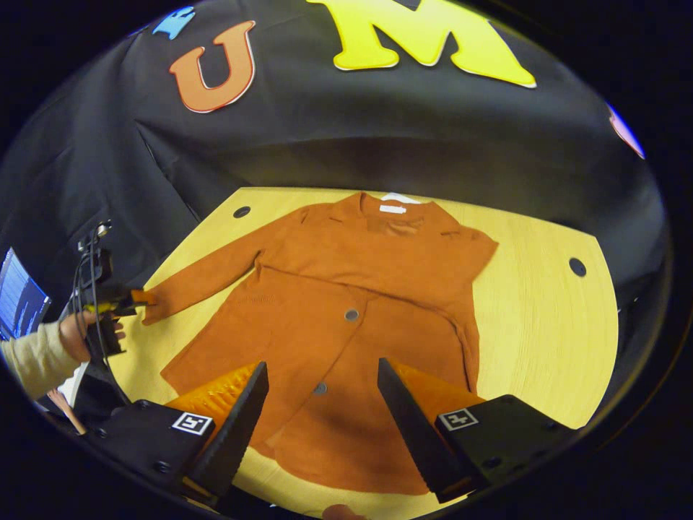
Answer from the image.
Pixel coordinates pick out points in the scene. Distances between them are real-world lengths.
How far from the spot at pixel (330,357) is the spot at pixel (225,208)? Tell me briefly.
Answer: About 24.8 inches, straight-line.
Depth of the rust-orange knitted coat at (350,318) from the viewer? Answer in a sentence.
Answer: It's roughly 12.8 inches from the lens.
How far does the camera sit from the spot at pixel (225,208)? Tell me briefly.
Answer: Roughly 26.1 inches from the viewpoint.
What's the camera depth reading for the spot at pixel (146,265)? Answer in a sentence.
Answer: The depth is 28.7 inches.
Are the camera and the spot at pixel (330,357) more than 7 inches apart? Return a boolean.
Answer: true
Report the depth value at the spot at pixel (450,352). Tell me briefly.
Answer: Approximately 10.6 inches.
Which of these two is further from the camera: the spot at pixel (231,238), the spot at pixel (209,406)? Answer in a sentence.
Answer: The spot at pixel (231,238) sits farther back.
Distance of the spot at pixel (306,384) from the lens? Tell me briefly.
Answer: Depth: 10.2 inches.
